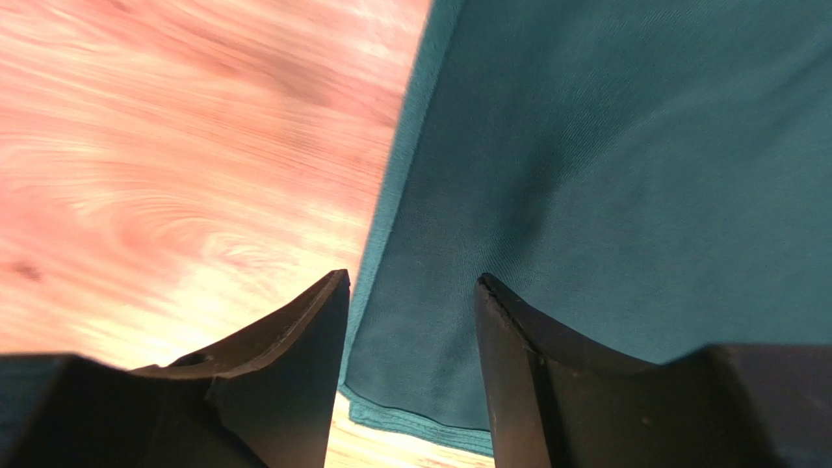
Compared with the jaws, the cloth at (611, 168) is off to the right.
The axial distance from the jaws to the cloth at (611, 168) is 2.9 cm.
